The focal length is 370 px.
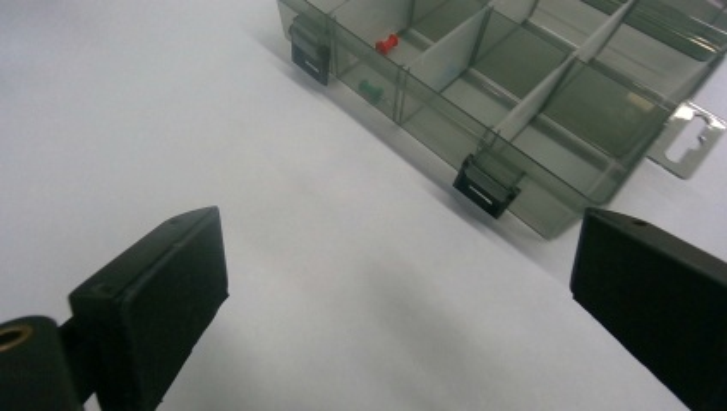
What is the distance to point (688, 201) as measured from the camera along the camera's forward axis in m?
0.18

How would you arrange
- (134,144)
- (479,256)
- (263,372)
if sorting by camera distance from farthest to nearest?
(134,144) > (479,256) > (263,372)

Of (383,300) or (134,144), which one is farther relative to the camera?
(134,144)

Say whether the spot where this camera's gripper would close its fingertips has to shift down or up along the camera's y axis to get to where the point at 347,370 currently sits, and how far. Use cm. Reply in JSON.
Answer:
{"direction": "down", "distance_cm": 6.0}

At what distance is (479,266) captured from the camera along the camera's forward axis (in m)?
0.17

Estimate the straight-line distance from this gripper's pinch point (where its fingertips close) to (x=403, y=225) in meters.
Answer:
0.07

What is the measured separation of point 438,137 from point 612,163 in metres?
0.09

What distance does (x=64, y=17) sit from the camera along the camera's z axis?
236 millimetres

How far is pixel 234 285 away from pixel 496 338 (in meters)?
0.11

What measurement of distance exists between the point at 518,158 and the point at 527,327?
7.1cm

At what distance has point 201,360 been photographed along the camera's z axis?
14.9 cm

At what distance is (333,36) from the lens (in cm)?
18.2

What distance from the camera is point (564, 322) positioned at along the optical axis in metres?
0.16

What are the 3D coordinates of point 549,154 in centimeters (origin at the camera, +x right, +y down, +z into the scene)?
(9.7, -2.6, 19.3)

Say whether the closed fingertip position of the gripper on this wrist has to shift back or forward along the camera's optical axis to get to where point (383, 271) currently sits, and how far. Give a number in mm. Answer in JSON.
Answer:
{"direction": "forward", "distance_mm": 54}

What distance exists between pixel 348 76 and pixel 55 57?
0.18 metres

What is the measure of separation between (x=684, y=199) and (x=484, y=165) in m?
0.12

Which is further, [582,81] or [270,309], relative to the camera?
[582,81]

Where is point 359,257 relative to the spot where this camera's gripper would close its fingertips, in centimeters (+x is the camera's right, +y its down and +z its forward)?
(-1.0, 1.7, 5.6)

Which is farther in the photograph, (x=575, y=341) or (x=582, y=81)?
(x=582, y=81)

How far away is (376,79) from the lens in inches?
7.15

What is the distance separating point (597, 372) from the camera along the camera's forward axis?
0.15 meters

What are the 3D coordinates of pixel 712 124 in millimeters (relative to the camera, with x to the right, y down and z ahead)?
(152, -35, 161)

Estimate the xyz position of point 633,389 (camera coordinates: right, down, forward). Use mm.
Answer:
(107, 73, 146)

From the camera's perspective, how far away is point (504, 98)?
21.0cm

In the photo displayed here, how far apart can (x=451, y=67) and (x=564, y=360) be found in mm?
150

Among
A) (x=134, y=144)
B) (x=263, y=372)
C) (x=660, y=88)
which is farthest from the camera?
(x=660, y=88)
